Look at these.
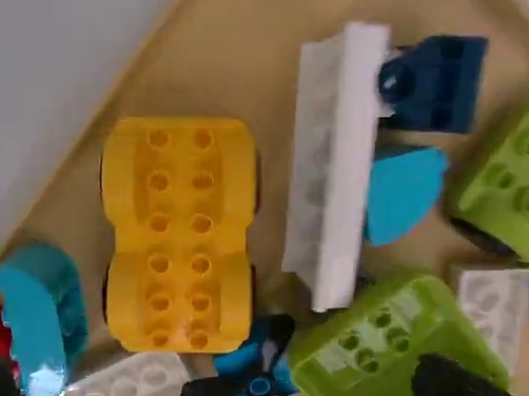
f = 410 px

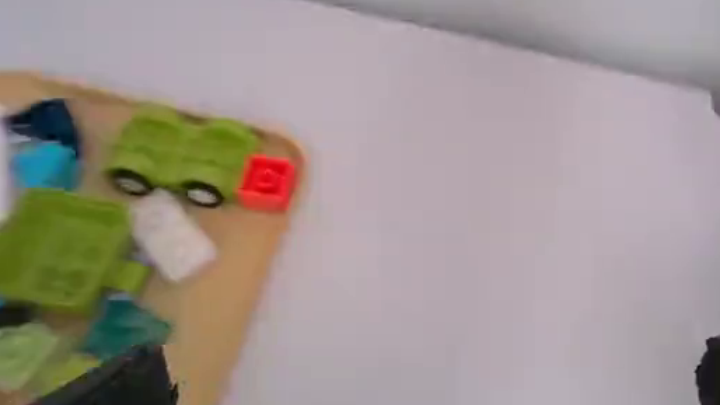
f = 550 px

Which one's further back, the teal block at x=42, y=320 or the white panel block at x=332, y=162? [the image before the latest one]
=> the teal block
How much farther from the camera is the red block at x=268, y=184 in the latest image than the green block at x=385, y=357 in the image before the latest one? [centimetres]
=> 19.1 cm
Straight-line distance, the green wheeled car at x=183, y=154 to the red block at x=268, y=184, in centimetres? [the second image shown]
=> 6.2 cm
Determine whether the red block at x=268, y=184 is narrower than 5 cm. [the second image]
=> yes
